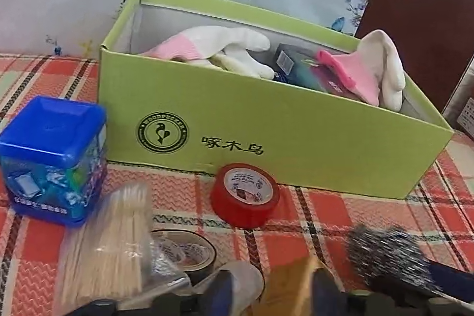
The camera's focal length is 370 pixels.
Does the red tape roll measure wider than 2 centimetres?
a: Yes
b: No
a: Yes
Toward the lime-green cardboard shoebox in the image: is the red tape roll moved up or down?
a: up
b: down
a: up
